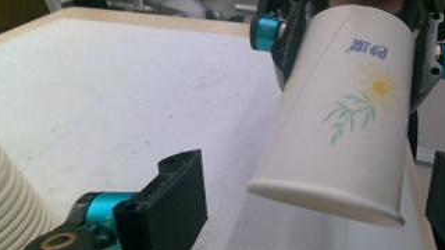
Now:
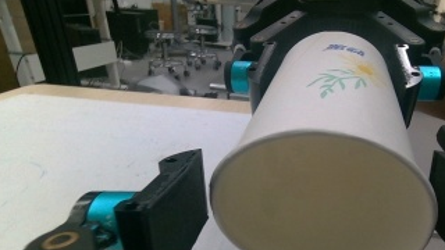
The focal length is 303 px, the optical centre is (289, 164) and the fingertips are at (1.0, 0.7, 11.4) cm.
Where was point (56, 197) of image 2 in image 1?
[116, 121]
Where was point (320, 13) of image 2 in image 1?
out of view
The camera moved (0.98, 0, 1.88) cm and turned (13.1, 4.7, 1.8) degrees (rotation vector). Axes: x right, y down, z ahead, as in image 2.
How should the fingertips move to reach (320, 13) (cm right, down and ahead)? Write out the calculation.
In image 1: out of view, so can't triangulate
Estimated depth ~ 17.9 cm
Right of the camera = (x - centre x) * depth / focal length = (320 - 289) * 17.9 / 303 = 1.8 cm
Down from the camera = (y - centre y) * depth / focal length = (13 - 164) * 17.9 / 303 = -8.9 cm
From the fingertips = (right, down, depth) - fingertips = (1.8, -8.9, 17.9) - (1.0, 0.7, 11.4) = (0.8, -9.6, 6.5) cm
Would closing now pinch that exact spot? no
